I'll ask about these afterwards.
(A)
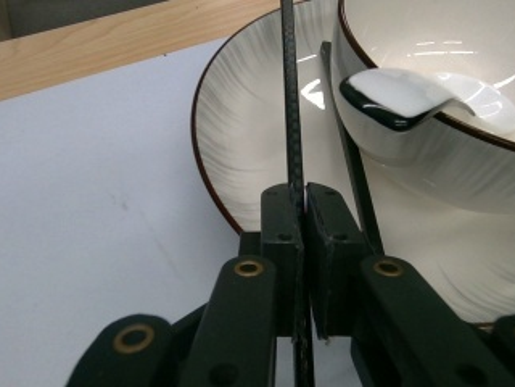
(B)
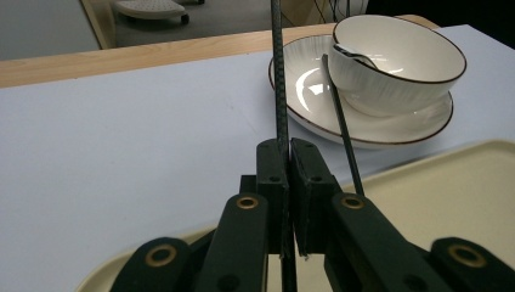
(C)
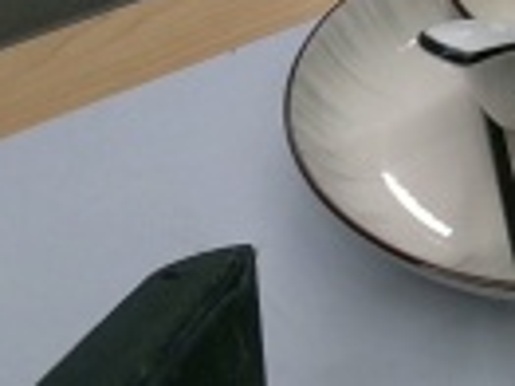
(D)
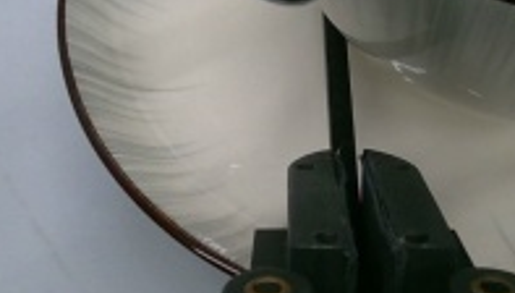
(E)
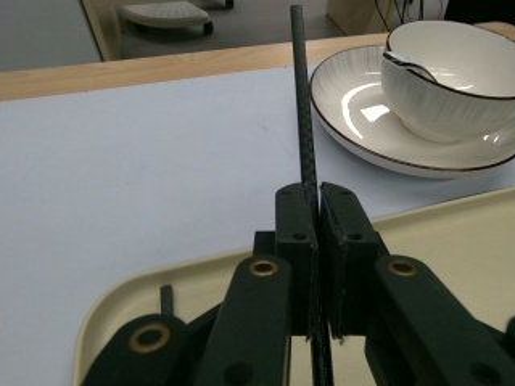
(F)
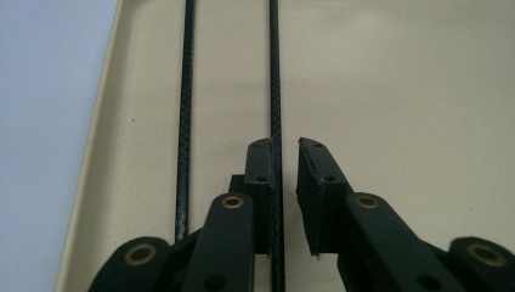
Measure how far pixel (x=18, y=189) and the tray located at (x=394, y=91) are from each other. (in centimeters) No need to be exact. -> 19 centimetres
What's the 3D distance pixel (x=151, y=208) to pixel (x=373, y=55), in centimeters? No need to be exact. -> 15 centimetres
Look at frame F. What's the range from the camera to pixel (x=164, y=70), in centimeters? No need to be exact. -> 15 centimetres
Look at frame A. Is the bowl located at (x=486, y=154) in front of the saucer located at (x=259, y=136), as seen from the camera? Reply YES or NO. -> YES
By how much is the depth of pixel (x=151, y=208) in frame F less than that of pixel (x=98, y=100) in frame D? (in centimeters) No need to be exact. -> 3 centimetres
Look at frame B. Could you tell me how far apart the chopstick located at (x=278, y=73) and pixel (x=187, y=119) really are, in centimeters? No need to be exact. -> 15 centimetres
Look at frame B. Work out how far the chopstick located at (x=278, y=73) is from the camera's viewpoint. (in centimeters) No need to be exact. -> 12 centimetres
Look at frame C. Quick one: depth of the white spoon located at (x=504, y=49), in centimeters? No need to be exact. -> 19 centimetres
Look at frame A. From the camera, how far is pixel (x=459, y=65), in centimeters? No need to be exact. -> 15 centimetres
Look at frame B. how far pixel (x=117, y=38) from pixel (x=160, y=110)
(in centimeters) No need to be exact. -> 155 centimetres
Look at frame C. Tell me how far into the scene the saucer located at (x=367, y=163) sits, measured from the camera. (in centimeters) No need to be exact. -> 28 centimetres
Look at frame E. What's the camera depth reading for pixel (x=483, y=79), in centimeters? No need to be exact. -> 28 centimetres
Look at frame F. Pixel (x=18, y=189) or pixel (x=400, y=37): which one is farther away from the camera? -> Pixel (x=400, y=37)
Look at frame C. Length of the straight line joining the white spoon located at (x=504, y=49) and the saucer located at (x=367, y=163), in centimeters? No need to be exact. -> 10 centimetres
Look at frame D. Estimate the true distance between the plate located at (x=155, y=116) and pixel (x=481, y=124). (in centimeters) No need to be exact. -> 8 centimetres
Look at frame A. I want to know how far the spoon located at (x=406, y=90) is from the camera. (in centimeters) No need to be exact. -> 7 centimetres
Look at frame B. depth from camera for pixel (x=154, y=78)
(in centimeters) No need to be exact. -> 30 centimetres
